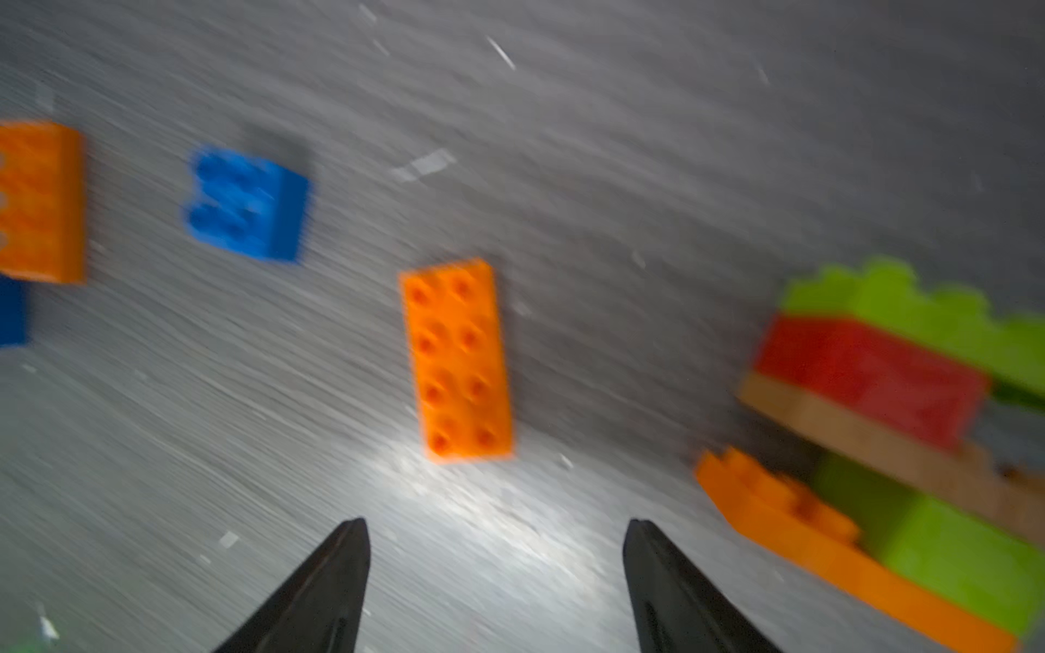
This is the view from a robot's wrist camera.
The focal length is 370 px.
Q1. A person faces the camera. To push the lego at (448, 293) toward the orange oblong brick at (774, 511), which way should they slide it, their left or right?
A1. left

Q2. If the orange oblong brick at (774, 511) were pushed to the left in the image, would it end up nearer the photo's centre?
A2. yes

